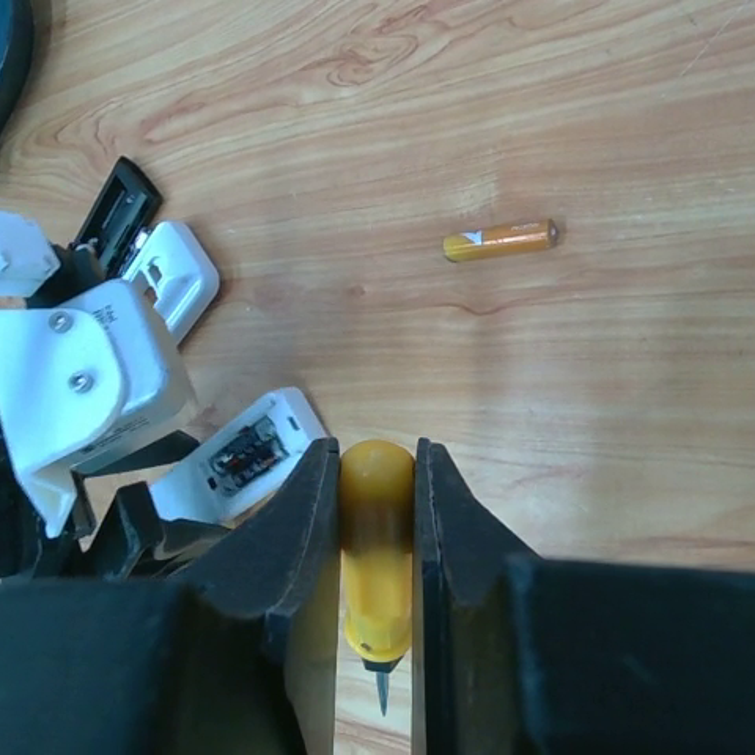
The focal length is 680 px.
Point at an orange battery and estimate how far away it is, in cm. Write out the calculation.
Location: (526, 236)
Edges: (444, 249), (557, 232)
Size in the image = √((557 − 444)² + (249 − 232)²) = 114 px
Real size ≈ 4.3 cm
Distance from the camera = focal length × real size ÷ size in the image = 680 × 4.3 ÷ 114 = 25.6 cm
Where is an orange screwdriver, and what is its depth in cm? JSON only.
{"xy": [373, 463], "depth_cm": 13.4}
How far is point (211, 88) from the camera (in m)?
0.343
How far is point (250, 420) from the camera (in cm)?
30.6
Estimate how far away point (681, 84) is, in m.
0.226
